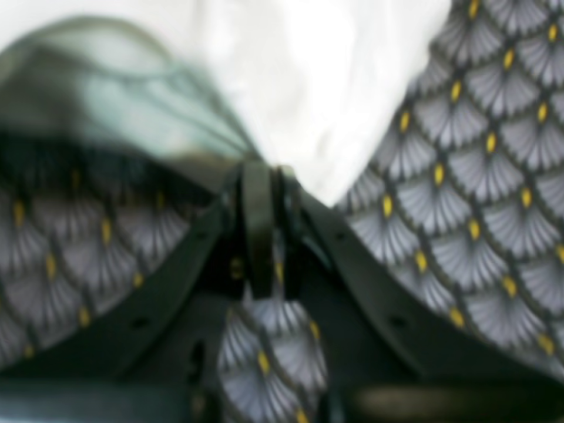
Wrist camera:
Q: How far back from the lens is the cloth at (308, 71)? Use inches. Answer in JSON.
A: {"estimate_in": 5.1}
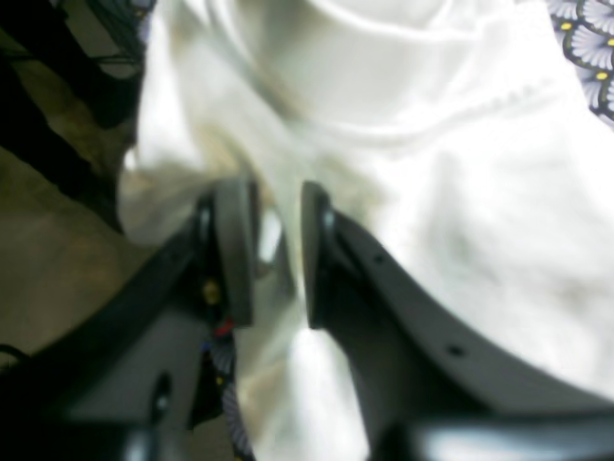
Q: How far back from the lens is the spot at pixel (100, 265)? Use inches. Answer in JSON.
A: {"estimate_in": 38.6}
